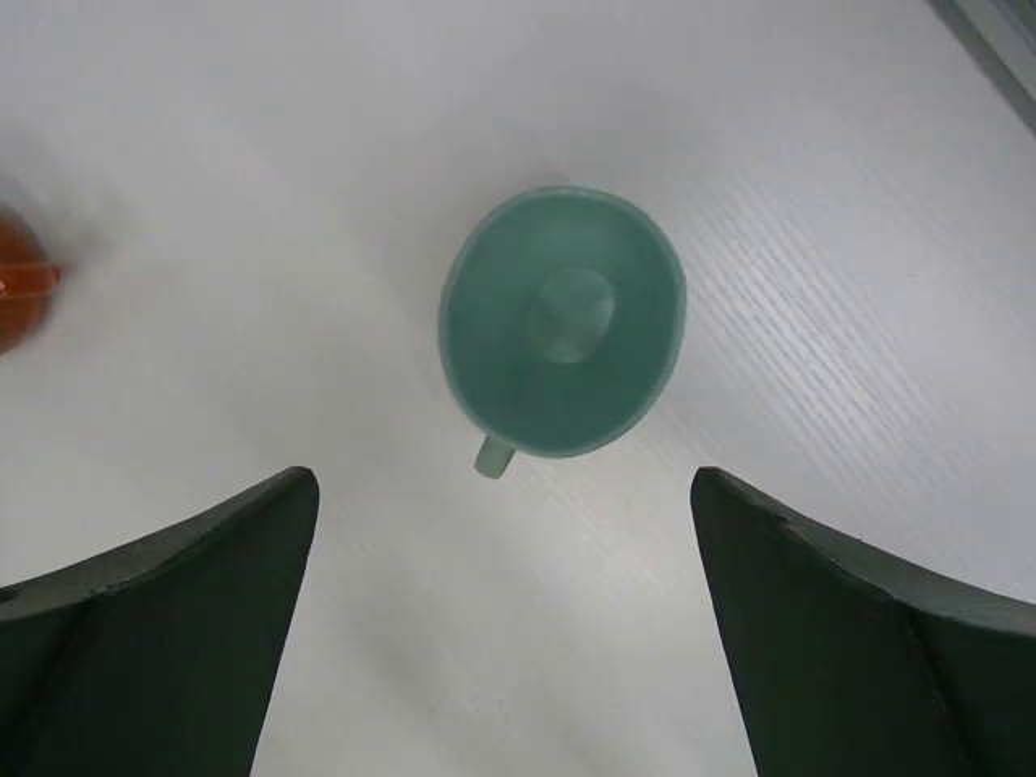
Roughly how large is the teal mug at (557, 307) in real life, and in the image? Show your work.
True size ≈ 9.3 cm
Endpoints: (521, 195), (603, 444)
Size in the image = √((603 - 521)² + (444 - 195)²) = 262 px
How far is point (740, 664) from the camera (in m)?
0.119
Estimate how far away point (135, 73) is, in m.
0.300
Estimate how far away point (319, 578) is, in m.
0.328
